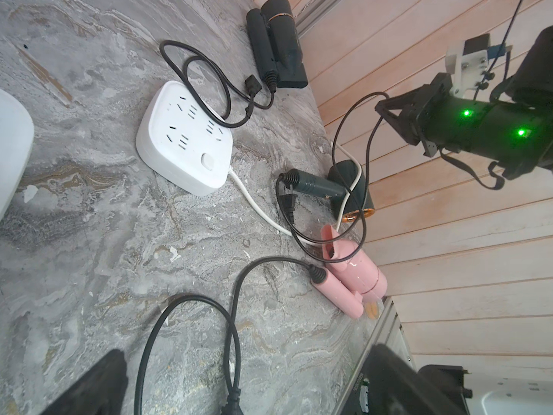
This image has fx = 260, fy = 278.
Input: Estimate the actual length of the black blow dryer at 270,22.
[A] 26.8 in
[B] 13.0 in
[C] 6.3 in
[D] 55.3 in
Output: C
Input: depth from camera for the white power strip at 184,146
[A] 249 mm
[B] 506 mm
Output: A
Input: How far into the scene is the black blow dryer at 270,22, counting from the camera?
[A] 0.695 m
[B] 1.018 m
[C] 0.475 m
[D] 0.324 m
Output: C
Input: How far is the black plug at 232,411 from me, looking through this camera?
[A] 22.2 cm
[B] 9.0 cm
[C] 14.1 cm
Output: A
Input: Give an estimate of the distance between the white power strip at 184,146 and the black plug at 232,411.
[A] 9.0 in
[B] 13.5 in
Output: A
